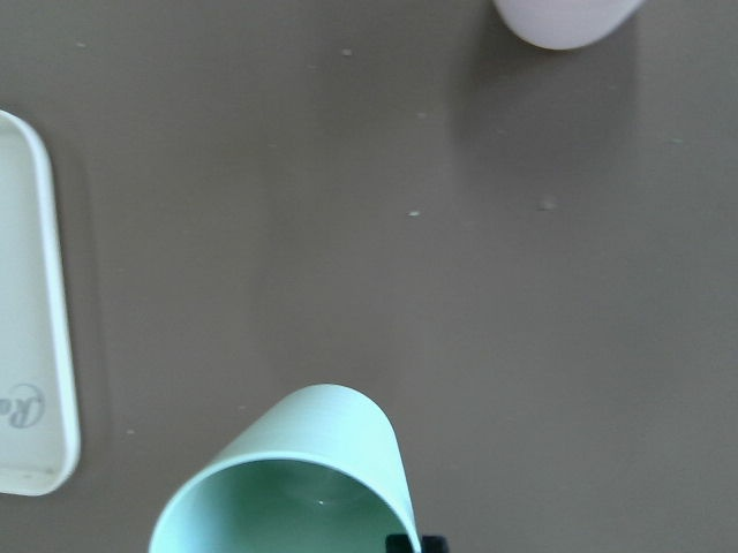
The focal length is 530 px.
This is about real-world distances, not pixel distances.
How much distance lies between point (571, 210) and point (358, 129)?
0.104 m

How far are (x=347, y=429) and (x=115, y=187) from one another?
0.641ft

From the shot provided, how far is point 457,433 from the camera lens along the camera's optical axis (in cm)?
25.2

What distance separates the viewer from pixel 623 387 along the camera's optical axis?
0.760 feet

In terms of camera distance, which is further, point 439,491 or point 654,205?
point 439,491

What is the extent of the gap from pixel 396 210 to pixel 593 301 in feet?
0.317

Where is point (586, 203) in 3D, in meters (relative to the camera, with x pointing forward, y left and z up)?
(0.229, -0.093, 0.031)

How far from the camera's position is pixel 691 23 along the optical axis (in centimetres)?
21.3

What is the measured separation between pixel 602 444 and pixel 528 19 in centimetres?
18.2

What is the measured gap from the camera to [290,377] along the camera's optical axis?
0.272m

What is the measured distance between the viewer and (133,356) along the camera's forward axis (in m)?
0.296

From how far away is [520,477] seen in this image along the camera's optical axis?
0.246 meters

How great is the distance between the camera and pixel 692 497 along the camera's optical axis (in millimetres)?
228

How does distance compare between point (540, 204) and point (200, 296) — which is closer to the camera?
point (540, 204)

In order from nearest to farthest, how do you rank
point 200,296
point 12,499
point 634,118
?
point 634,118, point 200,296, point 12,499

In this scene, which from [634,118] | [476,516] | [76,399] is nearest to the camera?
[634,118]

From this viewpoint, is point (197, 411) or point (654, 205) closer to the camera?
point (654, 205)

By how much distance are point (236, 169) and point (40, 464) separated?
0.217m

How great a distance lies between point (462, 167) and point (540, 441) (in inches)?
5.10

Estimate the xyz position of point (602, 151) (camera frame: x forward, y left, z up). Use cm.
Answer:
(22.6, -9.8, 5.2)

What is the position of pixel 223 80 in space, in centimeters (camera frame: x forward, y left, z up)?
(26.8, 7.4, 9.8)

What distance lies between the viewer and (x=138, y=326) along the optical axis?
293 millimetres

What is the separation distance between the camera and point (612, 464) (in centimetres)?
23.5
